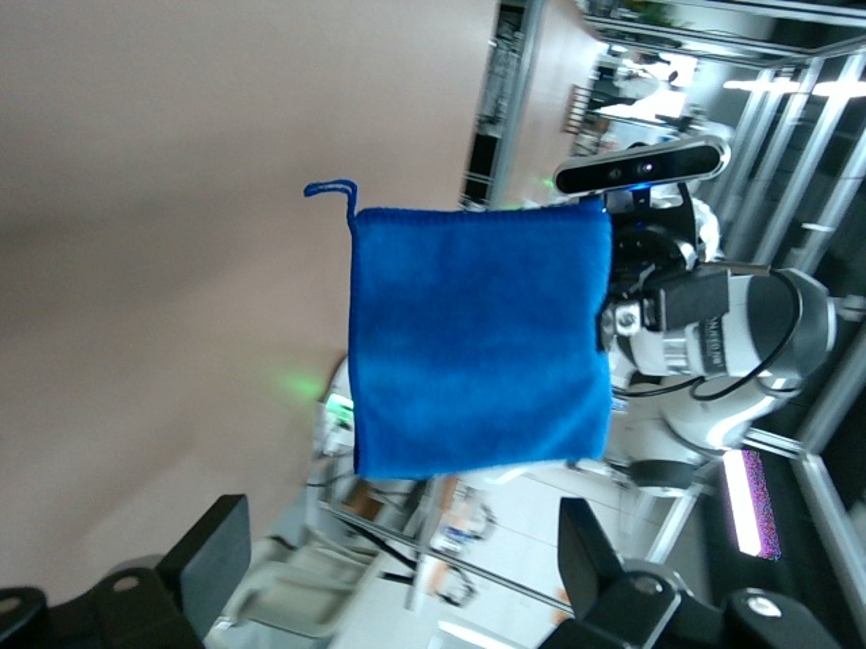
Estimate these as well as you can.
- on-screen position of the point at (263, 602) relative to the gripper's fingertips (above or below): below
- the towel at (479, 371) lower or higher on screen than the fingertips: higher
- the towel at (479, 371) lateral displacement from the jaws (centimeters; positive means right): 3.2
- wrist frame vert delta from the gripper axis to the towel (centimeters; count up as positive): 3.1
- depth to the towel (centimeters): 27.4
